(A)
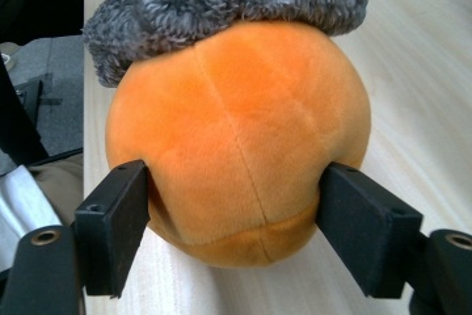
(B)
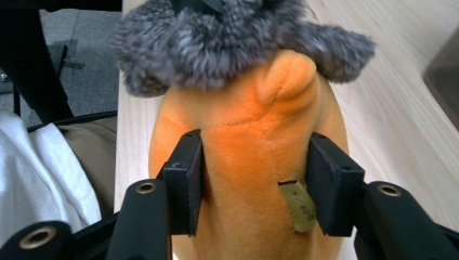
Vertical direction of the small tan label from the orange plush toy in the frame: down
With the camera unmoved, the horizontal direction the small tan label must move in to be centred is left.
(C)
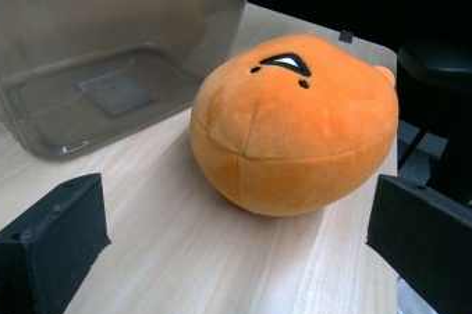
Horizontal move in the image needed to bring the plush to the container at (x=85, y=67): left.
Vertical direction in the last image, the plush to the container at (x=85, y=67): up.
